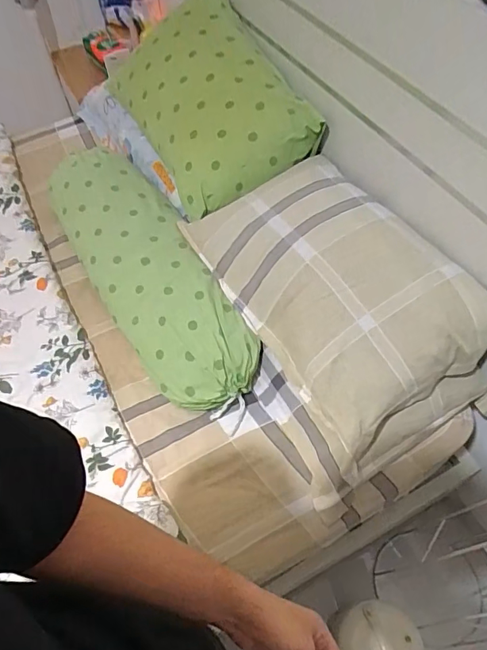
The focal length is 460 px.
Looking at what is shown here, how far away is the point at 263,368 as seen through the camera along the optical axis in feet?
3.181

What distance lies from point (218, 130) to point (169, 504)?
80.4 cm

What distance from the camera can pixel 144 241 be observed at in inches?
42.41

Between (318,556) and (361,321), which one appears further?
(318,556)

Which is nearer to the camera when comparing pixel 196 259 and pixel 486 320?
pixel 486 320

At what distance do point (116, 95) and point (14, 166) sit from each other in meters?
0.386

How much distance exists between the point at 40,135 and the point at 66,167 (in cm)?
38.1

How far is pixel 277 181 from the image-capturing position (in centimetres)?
103.4

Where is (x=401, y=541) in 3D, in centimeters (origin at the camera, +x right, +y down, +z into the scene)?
(47.1, 64.6, 132.5)

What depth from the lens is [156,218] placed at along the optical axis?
43.68 inches

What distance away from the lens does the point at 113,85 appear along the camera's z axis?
4.424 feet

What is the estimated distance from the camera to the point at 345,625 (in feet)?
3.155

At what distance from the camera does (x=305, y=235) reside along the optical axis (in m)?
0.915

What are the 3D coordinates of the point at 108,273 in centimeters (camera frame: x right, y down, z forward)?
(-31.2, -11.7, 107.2)

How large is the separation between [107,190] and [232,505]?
31.56 inches

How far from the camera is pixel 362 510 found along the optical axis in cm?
84.4

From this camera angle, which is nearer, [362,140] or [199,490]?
[199,490]

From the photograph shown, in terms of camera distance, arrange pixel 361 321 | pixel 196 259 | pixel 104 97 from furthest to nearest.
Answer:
pixel 104 97 → pixel 196 259 → pixel 361 321

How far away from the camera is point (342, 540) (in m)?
0.984

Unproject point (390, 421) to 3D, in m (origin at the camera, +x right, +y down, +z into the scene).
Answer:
(0.265, 0.175, 0.815)

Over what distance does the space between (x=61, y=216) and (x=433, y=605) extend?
1.437m

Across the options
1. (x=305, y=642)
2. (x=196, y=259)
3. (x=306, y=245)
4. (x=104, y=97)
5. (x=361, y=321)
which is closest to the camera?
(x=305, y=642)

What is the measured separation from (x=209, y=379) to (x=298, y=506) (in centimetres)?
30.2
